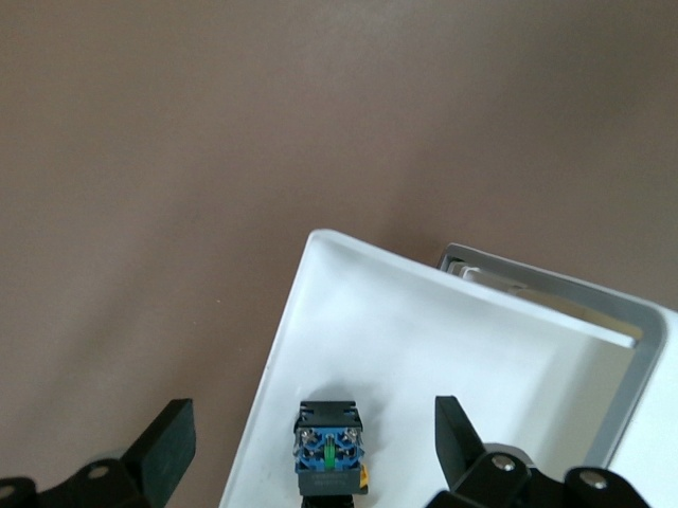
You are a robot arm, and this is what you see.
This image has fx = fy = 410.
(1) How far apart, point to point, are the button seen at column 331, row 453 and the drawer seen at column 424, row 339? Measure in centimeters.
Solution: 8.0
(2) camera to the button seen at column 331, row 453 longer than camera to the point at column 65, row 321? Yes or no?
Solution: no
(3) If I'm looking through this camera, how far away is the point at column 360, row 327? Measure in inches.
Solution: 9.1
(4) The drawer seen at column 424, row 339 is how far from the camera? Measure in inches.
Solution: 9.3
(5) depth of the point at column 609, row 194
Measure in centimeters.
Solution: 45.1
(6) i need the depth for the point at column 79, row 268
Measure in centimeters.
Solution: 42.5
